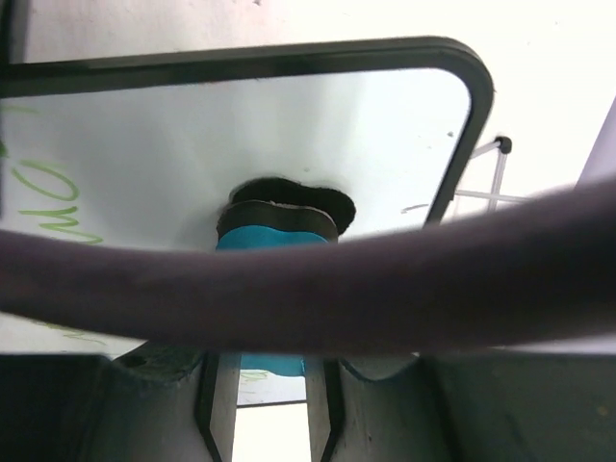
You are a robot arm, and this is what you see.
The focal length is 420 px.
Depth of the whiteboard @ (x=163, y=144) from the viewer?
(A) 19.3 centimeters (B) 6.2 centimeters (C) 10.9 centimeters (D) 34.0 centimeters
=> (C) 10.9 centimeters
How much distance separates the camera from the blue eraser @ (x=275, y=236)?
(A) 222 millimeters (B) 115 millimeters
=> (B) 115 millimeters
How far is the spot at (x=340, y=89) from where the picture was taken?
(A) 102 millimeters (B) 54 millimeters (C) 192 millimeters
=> (A) 102 millimeters
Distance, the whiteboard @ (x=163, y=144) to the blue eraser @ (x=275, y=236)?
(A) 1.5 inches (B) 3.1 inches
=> (A) 1.5 inches
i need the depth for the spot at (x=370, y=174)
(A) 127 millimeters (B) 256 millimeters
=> (A) 127 millimeters
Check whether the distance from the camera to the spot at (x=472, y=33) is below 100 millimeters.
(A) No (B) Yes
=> (A) No
